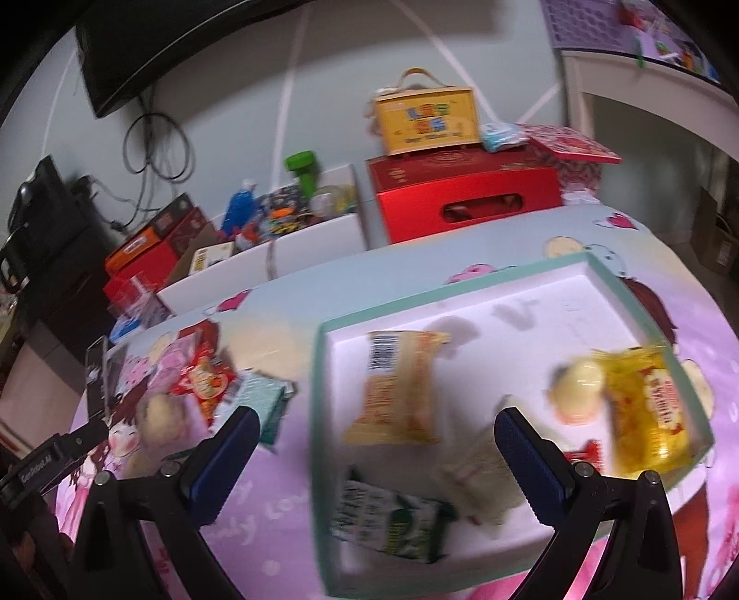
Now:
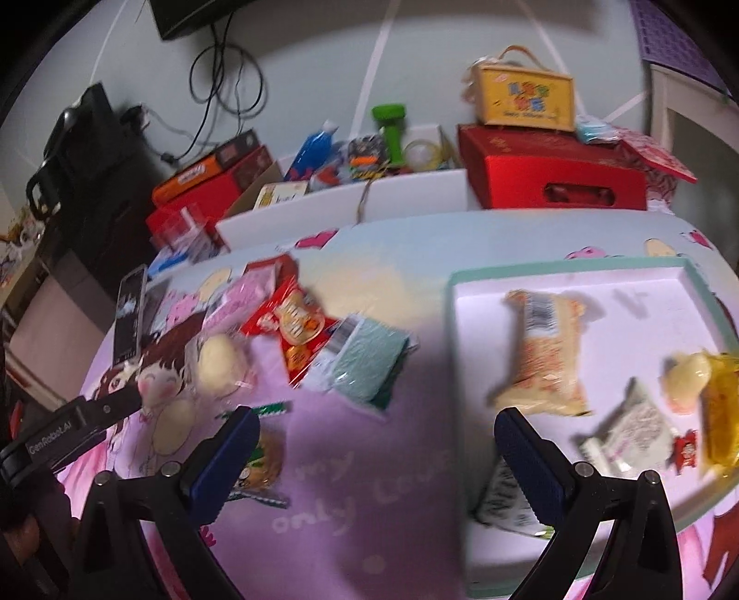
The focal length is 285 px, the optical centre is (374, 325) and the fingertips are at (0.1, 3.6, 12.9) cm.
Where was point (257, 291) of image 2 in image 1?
[180, 358]
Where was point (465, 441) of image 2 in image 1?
[327, 469]
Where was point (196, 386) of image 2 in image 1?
[145, 438]
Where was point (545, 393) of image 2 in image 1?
[383, 426]
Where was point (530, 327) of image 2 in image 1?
[371, 367]
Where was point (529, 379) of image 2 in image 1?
[365, 415]
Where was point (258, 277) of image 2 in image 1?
[182, 345]
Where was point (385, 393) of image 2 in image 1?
[269, 432]
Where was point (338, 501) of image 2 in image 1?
[244, 519]
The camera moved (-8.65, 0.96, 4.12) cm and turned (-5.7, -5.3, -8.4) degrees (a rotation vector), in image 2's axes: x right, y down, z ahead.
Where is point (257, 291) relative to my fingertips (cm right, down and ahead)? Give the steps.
In image 1: (180, 358)
Lens distortion: too large to triangulate
Depth by eye: about 24.0 cm
Right of the camera: about -10.5 cm
Down from the camera: about -3.0 cm
Offset = (right, down, depth) - fingertips = (-10.5, -3.0, 24.0) - (0.1, 3.6, 12.9) = (-10.6, -6.6, 11.1) cm
Would the fingertips close on that exact spot? no
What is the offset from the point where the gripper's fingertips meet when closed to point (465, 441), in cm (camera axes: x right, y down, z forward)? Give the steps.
In image 1: (327, 469)
Lens distortion: too large to triangulate
Depth by eye: about 16.4 cm
Right of the camera: about 5.8 cm
Down from the camera: about 7.4 cm
Offset = (right, down, depth) - fingertips = (5.8, 7.4, 16.4) - (0.1, 3.6, 12.9) = (5.7, 3.8, 3.5) cm
Would the fingertips close on that exact spot? no
